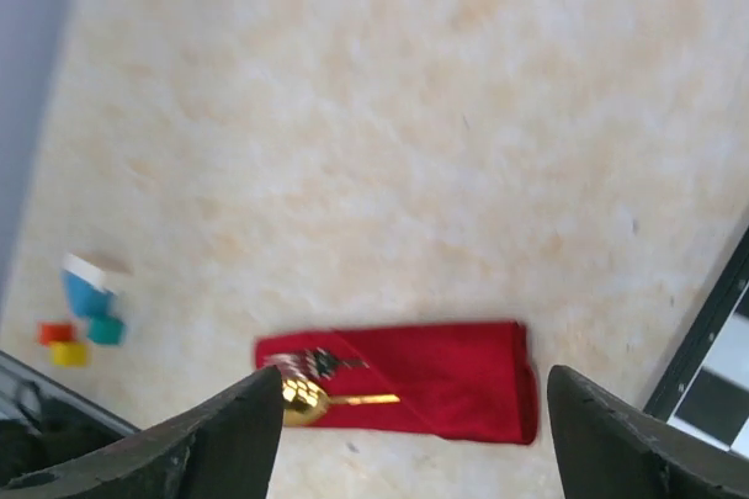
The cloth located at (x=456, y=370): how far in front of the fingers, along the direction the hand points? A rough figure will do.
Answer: 13 cm
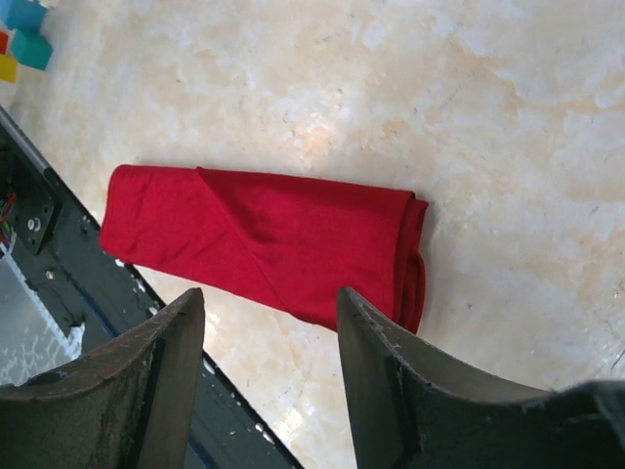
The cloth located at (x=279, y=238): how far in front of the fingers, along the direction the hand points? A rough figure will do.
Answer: 8 cm
